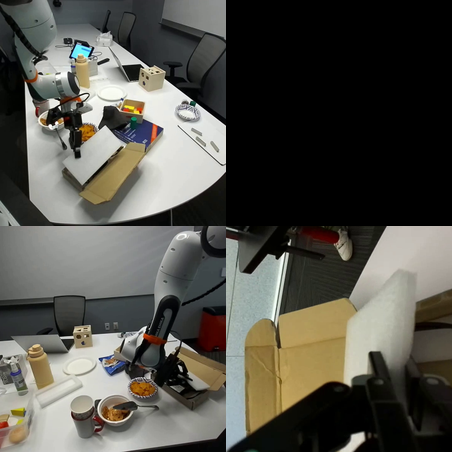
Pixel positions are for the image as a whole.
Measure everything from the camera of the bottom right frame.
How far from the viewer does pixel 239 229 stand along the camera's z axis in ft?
1.382

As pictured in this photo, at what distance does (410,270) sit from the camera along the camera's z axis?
298 mm

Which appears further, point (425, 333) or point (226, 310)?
point (226, 310)

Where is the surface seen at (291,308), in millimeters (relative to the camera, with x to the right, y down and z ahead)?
(-389, -257, 2305)

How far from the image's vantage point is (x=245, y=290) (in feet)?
7.624

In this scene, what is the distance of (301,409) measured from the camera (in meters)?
0.106

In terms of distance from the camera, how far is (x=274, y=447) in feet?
0.286

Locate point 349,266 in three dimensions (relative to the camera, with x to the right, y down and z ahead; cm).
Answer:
(6.3, -43.8, 169.6)

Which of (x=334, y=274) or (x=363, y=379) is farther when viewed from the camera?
(x=334, y=274)

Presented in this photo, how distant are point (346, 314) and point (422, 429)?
7.29 inches

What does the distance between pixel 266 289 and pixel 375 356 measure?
94.36 inches

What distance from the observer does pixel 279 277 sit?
243.4 cm

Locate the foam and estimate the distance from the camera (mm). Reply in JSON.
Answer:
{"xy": [382, 322], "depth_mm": 175}

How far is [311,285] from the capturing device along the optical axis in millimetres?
2054

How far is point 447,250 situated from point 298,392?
21.5cm

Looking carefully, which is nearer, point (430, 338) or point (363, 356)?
point (363, 356)

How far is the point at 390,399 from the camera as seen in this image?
0.109m

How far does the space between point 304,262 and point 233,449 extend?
215.0 cm
